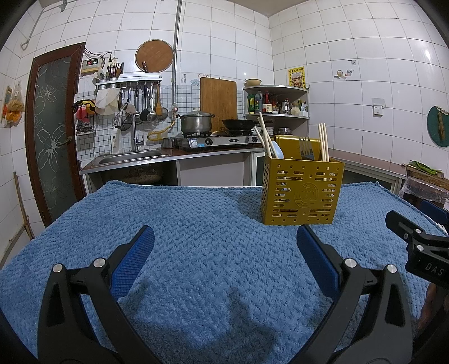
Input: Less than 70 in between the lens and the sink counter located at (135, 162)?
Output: yes
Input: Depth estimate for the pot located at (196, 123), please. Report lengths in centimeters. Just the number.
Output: 122.6
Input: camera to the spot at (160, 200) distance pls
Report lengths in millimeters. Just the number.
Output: 418
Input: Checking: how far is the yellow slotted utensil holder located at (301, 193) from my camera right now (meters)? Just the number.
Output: 0.293
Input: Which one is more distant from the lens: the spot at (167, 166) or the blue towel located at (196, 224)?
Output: spot at (167, 166)
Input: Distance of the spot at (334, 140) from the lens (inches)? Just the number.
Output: 59.1
